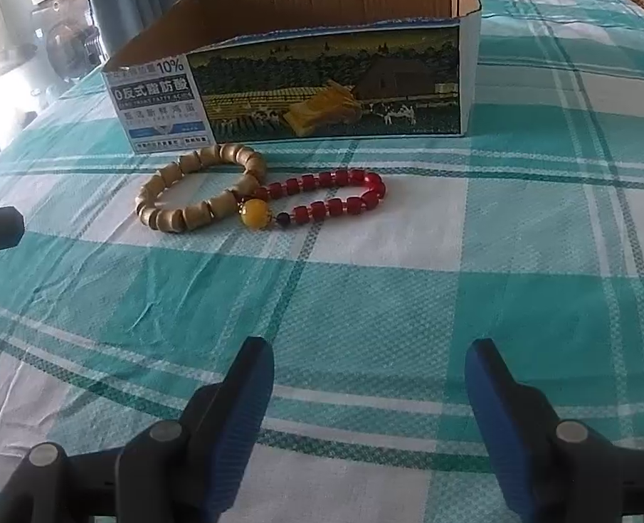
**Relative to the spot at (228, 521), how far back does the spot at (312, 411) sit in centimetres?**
2.8

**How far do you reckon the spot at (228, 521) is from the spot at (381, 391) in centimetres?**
8.0

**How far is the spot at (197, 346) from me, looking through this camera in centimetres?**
20.1

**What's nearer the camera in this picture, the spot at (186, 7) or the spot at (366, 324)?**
spot at (366, 324)

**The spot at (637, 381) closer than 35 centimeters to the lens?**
yes

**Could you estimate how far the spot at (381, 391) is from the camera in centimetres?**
16.9

